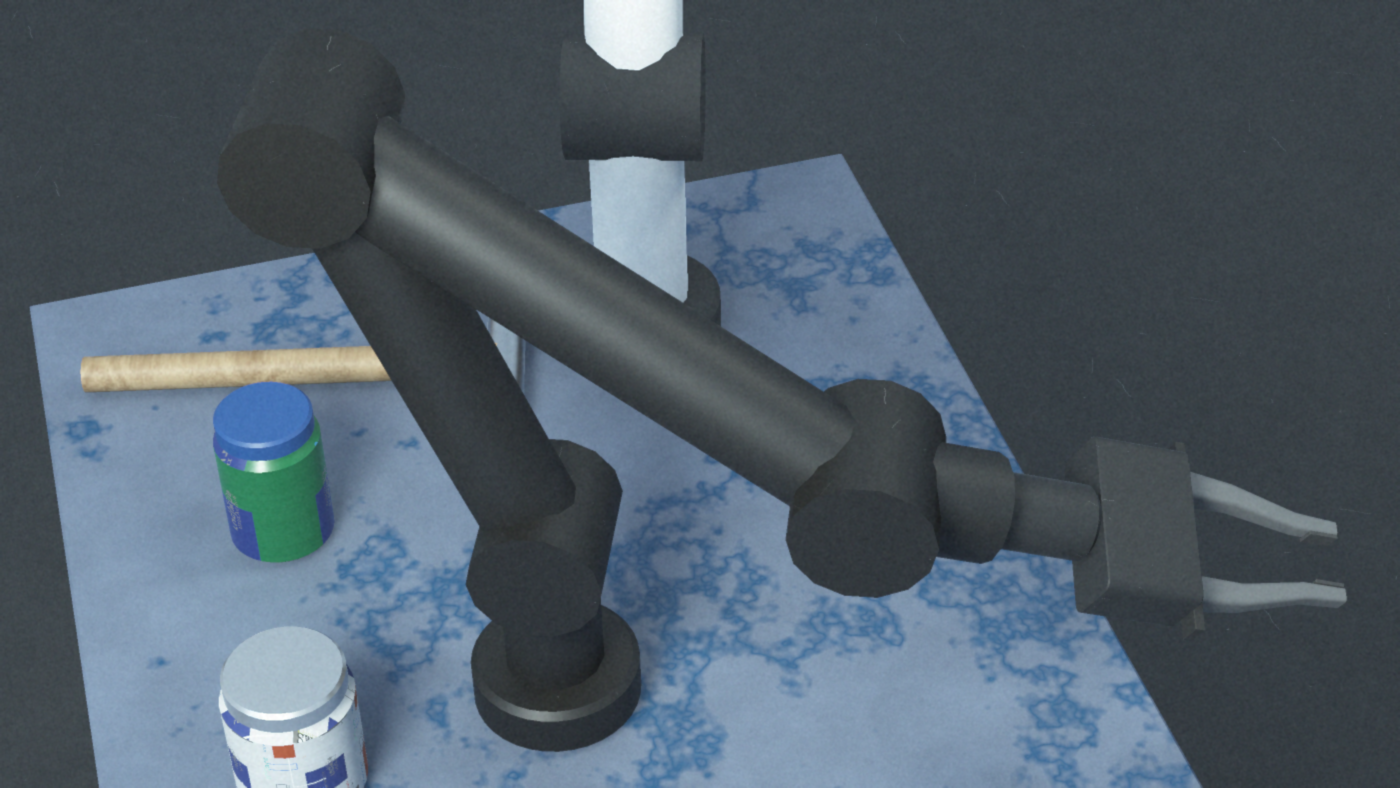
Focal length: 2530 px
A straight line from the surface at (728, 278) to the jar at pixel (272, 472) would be 42 cm long.
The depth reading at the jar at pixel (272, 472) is 157 cm.
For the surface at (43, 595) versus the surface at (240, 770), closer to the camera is the surface at (240, 770).
